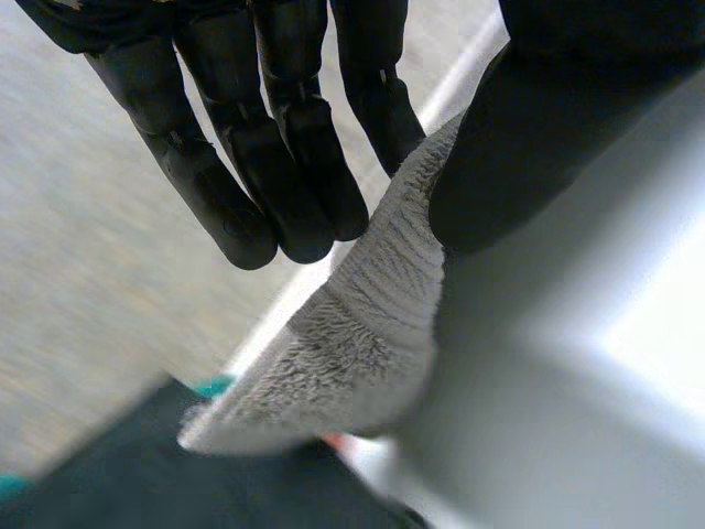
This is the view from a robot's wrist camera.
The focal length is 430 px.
The distance from the camera to the spot at (284, 266) comes out to 62.1 cm.
The spot at (170, 203) is at a depth of 54.7 cm.
Along the camera's viewing axis, the spot at (80, 187) is 50.1 cm out.
